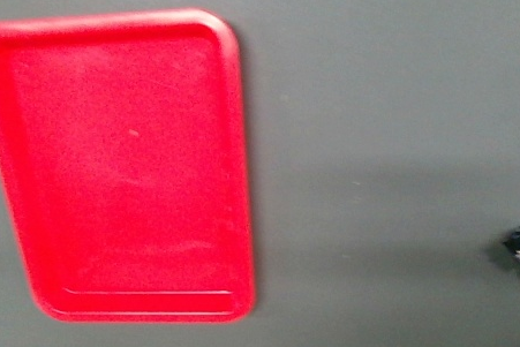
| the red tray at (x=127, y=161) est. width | 27.2 cm |
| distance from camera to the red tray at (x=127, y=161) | 48.9 cm |
